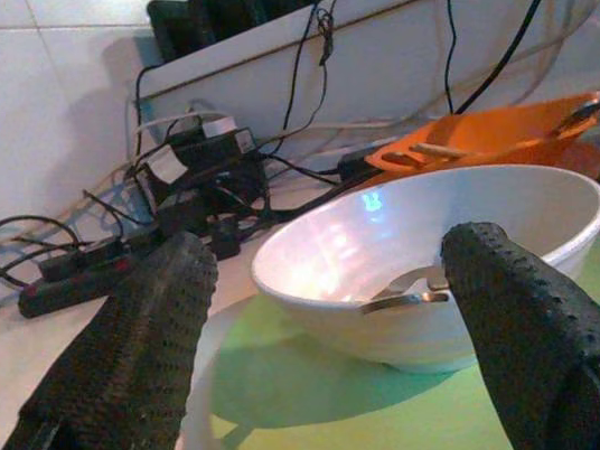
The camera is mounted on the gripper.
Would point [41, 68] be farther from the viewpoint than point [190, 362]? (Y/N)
Y.
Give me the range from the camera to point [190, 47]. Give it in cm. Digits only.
78.1
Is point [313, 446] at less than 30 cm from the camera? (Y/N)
Y.
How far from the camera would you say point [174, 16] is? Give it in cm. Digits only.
76.2
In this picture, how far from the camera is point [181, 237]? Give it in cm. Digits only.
9.9
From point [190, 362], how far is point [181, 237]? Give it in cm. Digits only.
2.7
